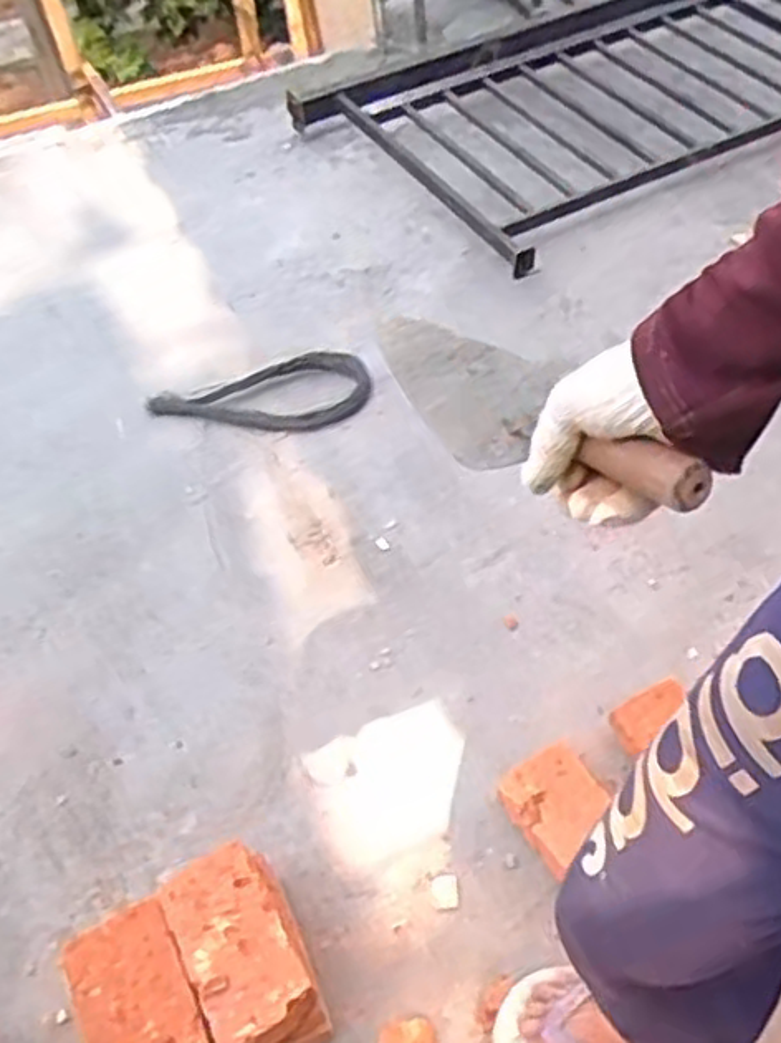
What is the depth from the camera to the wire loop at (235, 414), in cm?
174.6
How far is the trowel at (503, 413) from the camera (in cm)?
65.1
